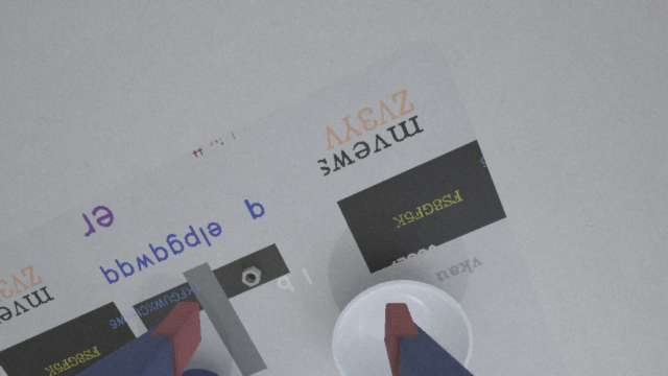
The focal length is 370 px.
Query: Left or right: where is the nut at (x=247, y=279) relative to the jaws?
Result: Left.
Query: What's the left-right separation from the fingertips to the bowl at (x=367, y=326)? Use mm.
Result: 39 millimeters right.
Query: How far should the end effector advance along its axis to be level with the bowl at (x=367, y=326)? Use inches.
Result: 7.3 inches.
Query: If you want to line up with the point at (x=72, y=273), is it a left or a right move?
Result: Left.
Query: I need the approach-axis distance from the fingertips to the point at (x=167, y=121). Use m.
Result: 0.188 meters.
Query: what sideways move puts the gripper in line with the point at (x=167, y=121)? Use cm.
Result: 11.0 centimeters left.
